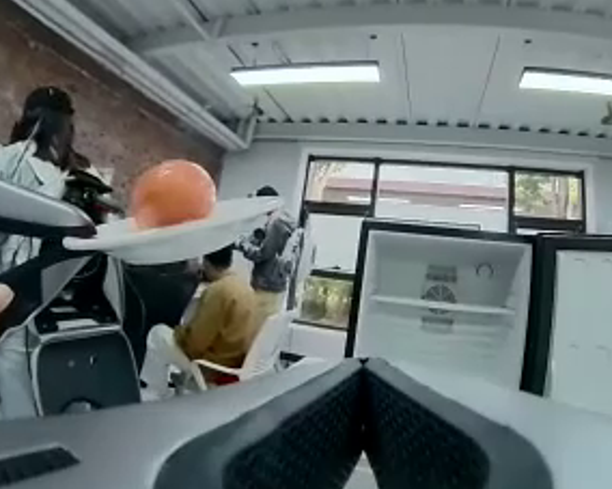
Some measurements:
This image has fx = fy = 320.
1. Tell me which of the spot at (569, 33) and the spot at (470, 136) is more distant from the lens. Answer in JSON.
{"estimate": "spot at (470, 136)"}
2. Camera-to-spot at (438, 324) range, in centimetres? Answer in JSON.
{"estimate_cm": 86}
3. Checking: how far is the spot at (89, 143) from my camera right now, in centimetres? Answer in JSON.
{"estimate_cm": 268}
4. Does the camera see the spot at (341, 7) from a shorter distance than the spot at (255, 106)? Answer in JSON.
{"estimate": true}
5. At what distance from the camera does the spot at (315, 5) appear, in centimetres? Answer in JSON.
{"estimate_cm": 200}
6. what is distance between the spot at (470, 136) and the spot at (255, 106)
Use centimetres. Answer in JSON.
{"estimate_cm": 262}
